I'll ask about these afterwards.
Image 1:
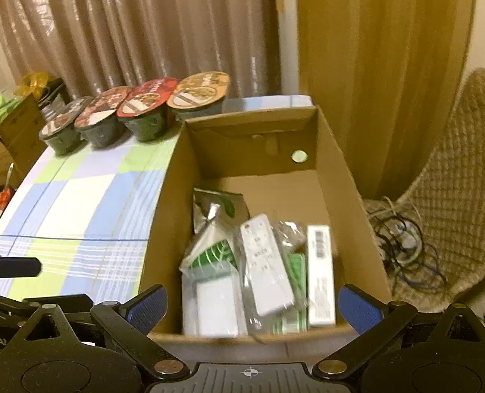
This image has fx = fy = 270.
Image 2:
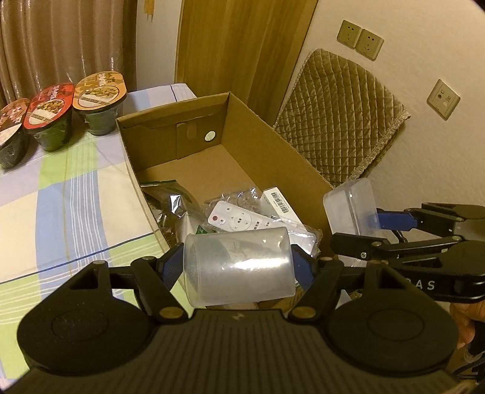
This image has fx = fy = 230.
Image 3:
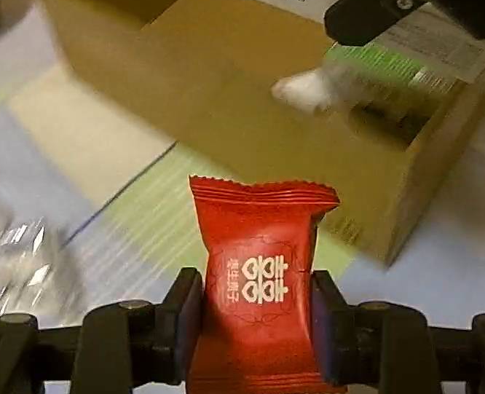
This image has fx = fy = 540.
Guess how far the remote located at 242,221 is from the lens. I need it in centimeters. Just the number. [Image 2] 29.5
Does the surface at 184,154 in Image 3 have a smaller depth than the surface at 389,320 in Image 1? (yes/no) No.
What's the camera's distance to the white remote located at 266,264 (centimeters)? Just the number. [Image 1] 28.7
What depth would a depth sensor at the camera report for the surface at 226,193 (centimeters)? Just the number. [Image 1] 43.4
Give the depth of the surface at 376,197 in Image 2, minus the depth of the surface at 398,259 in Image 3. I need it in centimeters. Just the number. 34.8
